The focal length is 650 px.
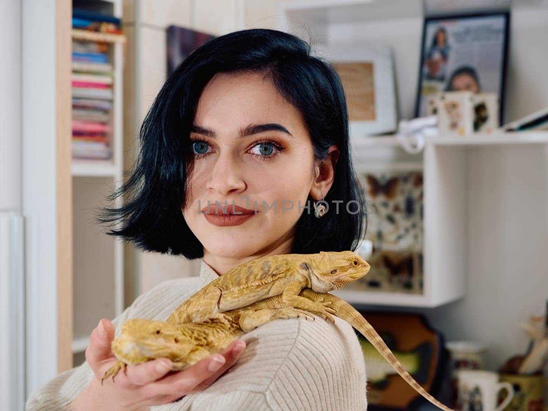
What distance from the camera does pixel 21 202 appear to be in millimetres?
1491

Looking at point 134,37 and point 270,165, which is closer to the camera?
point 270,165

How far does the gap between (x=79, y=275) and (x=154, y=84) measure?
2.06 ft

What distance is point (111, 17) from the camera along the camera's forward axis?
185 centimetres

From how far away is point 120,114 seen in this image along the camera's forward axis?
75.3 inches

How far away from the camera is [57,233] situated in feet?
4.76

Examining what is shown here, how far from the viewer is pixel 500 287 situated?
7.10 feet

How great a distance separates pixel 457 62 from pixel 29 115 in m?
1.34

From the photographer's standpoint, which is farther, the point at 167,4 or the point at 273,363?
the point at 167,4

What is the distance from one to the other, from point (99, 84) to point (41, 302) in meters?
0.69

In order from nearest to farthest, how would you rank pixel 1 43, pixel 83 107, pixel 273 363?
pixel 273 363, pixel 1 43, pixel 83 107

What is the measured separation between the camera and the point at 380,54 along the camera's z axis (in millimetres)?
2219

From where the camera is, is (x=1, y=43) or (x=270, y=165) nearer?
(x=270, y=165)

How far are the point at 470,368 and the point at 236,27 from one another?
4.62ft

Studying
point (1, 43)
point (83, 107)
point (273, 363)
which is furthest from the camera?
point (83, 107)

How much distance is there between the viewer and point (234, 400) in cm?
62

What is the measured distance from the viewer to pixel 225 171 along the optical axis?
2.34 feet

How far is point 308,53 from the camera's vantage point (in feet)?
2.69

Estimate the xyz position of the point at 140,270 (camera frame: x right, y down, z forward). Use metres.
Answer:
(-0.41, 0.20, 2.03)

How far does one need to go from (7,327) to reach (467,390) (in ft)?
4.29

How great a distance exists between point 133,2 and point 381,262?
111cm

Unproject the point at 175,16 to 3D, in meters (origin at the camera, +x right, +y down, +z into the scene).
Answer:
(-0.32, -0.61, 2.13)

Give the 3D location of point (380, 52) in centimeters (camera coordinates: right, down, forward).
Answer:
(36, -52, 222)
